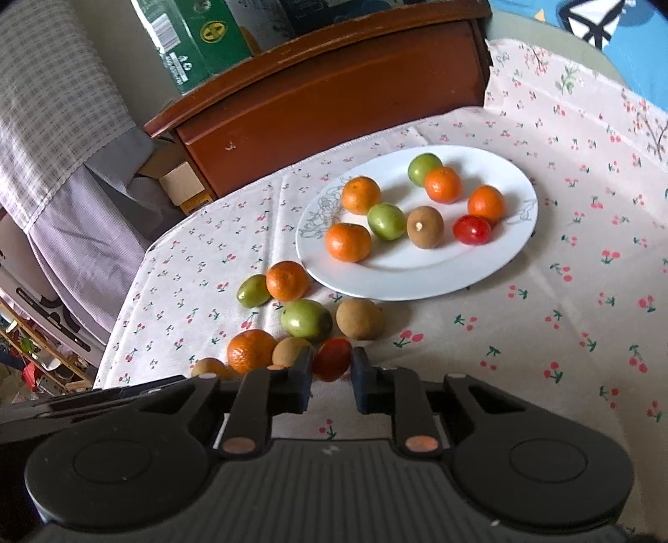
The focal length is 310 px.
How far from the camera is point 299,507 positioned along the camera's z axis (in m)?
0.041

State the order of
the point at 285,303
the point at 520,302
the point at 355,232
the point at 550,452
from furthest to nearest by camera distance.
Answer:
the point at 285,303 > the point at 355,232 > the point at 520,302 > the point at 550,452

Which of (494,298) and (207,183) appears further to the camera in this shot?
(207,183)

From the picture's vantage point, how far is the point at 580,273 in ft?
0.499

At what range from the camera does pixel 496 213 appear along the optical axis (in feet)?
0.626

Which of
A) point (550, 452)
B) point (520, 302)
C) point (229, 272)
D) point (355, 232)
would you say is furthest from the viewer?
point (229, 272)

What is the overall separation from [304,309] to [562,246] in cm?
18.5

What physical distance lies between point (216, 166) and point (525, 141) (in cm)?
40.7

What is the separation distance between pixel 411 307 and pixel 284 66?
316 mm

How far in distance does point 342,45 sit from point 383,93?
0.291 feet

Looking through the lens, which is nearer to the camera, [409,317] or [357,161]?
[409,317]

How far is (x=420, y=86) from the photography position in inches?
13.52

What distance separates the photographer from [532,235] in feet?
0.627

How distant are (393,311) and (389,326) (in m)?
0.012

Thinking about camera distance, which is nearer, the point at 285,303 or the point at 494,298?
the point at 494,298

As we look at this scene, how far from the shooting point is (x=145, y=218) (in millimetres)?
548

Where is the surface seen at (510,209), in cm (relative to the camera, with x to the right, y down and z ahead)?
(13.5, -5.4, 20.1)

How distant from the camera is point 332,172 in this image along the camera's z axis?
0.365 m

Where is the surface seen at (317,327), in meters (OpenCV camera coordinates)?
(-0.008, 0.028, 0.193)

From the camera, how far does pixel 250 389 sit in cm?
8.1

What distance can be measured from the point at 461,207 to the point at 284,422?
204mm

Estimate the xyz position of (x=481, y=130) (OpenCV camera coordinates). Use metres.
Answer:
(0.186, -0.185, 0.316)

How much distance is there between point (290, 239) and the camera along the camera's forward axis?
0.978 ft
